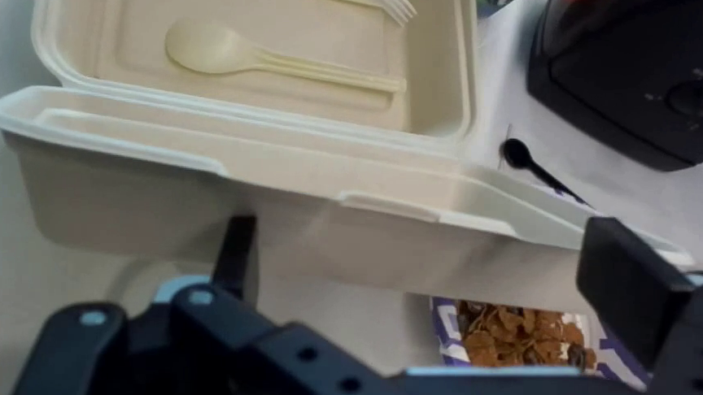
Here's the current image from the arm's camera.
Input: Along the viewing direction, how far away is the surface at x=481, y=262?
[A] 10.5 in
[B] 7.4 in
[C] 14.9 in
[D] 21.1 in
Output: B
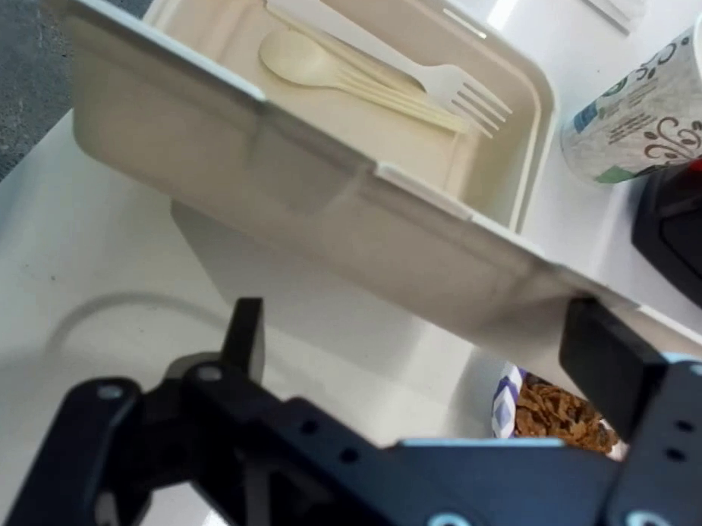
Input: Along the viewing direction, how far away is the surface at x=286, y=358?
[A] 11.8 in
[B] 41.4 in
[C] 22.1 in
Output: A
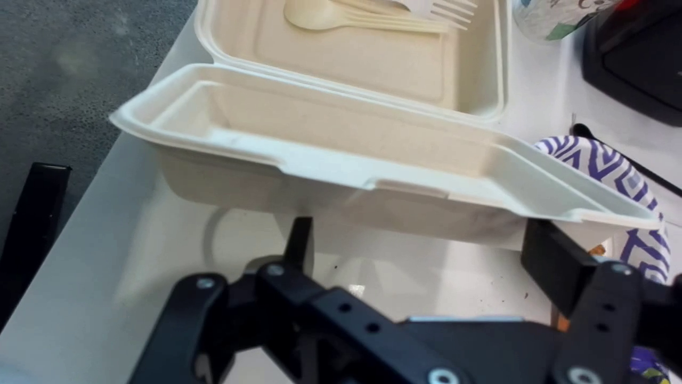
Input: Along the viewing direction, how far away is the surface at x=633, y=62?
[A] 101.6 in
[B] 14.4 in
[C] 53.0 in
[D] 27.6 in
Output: B
